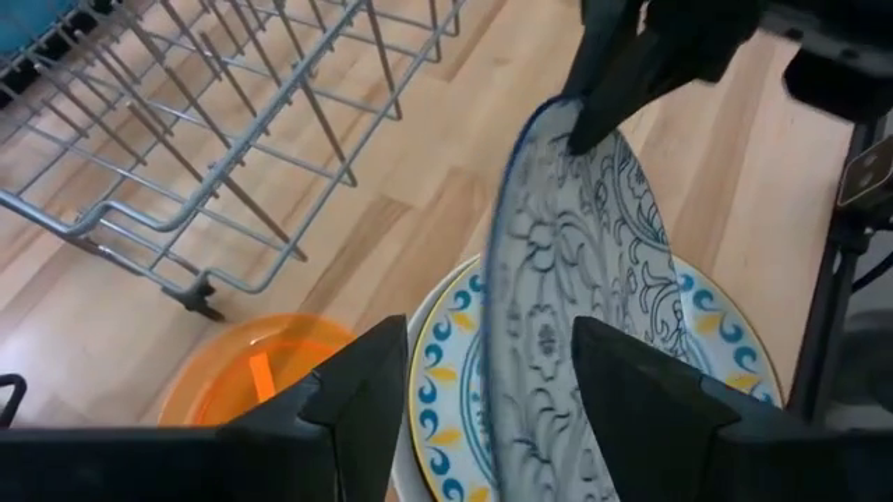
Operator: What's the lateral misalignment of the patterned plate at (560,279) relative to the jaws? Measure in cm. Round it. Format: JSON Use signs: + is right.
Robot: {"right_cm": 3}
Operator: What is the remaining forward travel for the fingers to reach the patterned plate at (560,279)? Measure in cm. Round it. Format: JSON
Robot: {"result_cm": 6}
